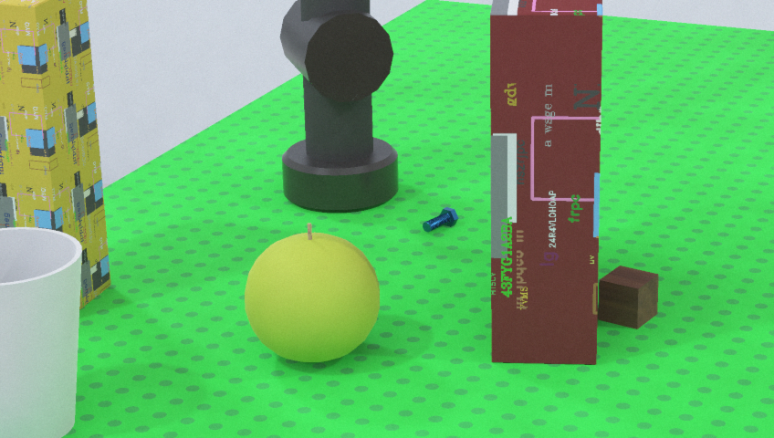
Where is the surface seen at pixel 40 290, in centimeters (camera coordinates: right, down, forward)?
(-18.6, 3.9, 99.7)

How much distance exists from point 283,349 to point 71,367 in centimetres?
13.4

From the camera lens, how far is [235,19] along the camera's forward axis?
3678mm

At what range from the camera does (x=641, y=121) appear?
61.05 inches

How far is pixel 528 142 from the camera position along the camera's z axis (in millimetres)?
1071

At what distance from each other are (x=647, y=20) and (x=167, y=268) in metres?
0.742

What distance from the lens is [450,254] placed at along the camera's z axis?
1.289 meters

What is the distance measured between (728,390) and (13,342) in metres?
0.411

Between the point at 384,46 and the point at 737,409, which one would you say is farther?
the point at 384,46

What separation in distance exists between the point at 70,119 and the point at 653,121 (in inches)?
22.25

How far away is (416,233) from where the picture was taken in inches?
52.25

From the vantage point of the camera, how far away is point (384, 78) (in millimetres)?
1344

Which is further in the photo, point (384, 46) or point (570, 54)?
point (384, 46)

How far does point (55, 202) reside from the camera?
1168mm

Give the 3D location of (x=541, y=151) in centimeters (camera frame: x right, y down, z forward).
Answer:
(8.9, -3.9, 107.2)

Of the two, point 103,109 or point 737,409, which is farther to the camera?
point 103,109

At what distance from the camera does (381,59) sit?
1339mm
